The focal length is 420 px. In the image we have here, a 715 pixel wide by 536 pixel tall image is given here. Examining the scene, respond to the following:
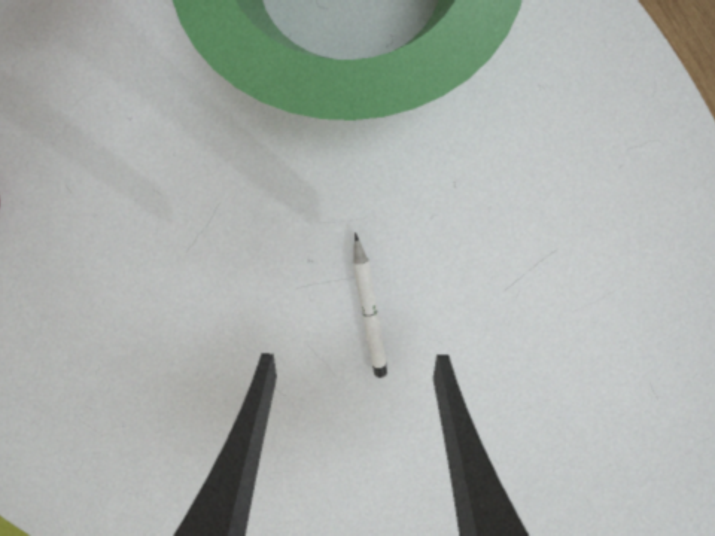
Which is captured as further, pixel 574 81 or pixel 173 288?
pixel 173 288

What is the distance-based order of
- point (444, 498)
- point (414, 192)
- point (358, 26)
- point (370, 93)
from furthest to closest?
point (444, 498), point (414, 192), point (358, 26), point (370, 93)

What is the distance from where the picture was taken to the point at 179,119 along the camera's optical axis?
17.1cm

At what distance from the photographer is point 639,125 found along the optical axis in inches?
6.50

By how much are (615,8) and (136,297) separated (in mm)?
293

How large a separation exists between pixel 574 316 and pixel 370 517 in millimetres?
250

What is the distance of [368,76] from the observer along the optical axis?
11.9 cm

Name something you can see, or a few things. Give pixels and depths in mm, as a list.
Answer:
- pen (370, 308): 208 mm

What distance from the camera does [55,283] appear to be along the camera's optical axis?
216 mm

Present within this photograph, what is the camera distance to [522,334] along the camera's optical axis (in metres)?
0.23

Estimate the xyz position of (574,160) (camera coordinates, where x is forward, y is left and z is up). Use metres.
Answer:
(0.176, -0.104, 0.051)

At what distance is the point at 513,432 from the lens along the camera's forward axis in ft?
0.88

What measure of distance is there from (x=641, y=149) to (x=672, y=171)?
2.7 centimetres

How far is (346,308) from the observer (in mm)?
218

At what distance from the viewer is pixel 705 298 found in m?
0.21

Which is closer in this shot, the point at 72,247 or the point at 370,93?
the point at 370,93

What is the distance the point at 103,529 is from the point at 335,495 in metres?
0.37

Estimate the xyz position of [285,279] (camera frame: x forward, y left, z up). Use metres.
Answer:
(0.210, 0.037, -0.006)
